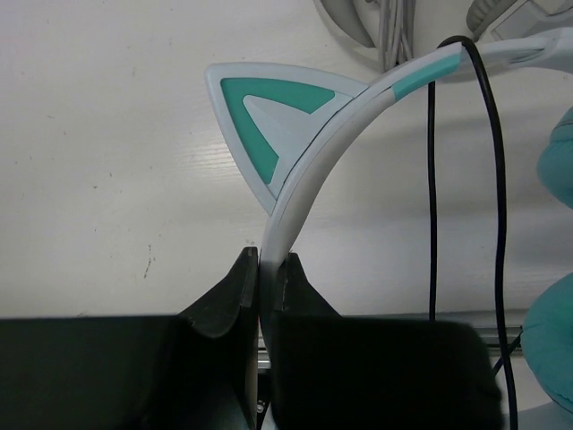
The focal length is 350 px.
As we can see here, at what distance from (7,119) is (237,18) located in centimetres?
29.6

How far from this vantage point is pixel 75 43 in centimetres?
36.8

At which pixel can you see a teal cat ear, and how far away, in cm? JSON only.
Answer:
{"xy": [269, 117], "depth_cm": 11.6}

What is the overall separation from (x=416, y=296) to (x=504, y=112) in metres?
0.179

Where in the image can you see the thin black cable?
(431, 179)

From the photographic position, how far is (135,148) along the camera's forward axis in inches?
14.68

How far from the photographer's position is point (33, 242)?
424 mm

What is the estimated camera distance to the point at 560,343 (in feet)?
0.489

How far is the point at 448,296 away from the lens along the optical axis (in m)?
0.328

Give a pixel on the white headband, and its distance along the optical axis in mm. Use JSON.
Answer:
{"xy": [315, 161], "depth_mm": 114}

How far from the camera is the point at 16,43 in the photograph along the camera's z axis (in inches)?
15.09

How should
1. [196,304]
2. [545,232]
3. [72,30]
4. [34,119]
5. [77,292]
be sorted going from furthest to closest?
[77,292], [34,119], [72,30], [545,232], [196,304]

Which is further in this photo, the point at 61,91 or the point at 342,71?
the point at 61,91

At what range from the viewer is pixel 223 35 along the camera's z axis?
0.333m

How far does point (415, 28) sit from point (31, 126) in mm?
417

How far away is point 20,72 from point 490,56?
469 mm

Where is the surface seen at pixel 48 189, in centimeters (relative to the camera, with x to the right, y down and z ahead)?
(-27.7, -3.4, 40.6)

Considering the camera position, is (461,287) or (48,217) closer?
(461,287)

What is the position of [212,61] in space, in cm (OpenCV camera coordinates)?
(-7.2, -15.2, 34.0)

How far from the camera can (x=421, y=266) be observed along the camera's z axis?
1.080 ft
